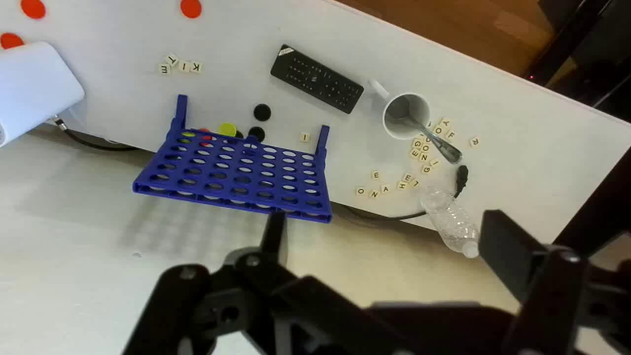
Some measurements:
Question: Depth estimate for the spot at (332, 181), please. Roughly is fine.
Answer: The spot at (332, 181) sits about 0.76 metres away.

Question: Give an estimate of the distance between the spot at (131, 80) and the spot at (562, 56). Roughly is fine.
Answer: approx 1.32 metres

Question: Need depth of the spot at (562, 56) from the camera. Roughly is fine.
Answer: 1.23 metres from the camera.

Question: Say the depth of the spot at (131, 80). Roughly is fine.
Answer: It's about 0.64 metres away.

